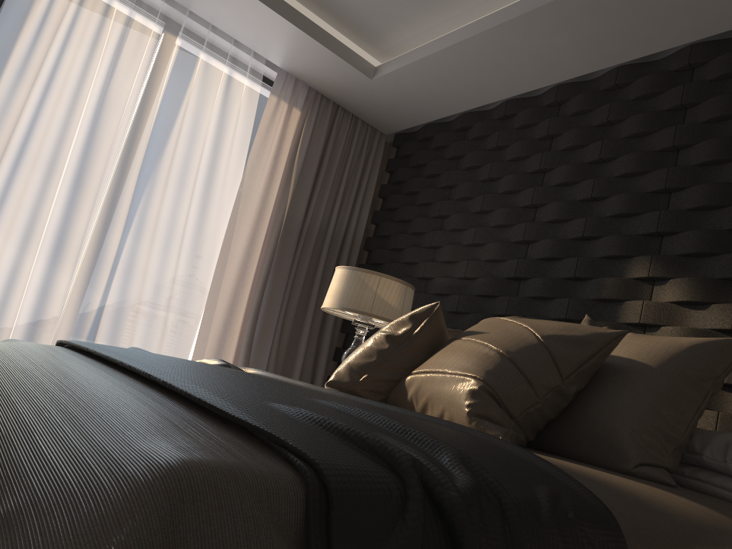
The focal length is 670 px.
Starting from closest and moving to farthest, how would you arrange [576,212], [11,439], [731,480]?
[11,439] < [731,480] < [576,212]

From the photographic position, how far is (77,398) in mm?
1027

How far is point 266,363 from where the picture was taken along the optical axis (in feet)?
14.2

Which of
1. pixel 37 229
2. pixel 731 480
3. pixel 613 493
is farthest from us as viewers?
pixel 37 229

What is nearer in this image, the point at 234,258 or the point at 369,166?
the point at 234,258

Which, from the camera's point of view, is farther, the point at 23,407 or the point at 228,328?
the point at 228,328

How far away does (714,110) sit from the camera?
2.63 meters

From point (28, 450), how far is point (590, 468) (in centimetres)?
119

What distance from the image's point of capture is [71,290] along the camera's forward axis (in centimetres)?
375

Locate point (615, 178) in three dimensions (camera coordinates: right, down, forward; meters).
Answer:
(1.16, -0.45, 3.00)

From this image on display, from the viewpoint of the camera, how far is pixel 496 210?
3.64 metres

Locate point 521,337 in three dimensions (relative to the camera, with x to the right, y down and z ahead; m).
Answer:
(0.44, 0.18, 1.89)

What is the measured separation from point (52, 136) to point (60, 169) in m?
0.18

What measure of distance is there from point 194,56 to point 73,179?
39.0 inches

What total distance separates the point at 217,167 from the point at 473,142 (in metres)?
1.55

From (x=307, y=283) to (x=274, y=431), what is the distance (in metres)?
3.78

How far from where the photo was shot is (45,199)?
11.7 ft

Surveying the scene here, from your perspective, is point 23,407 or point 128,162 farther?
point 128,162

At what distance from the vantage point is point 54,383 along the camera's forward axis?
1.16 m

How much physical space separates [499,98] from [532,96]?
19 cm

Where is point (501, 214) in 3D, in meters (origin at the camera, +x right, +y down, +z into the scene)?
(0.74, -0.33, 3.58)

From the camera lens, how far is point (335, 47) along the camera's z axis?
398 centimetres

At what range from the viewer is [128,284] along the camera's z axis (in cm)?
388
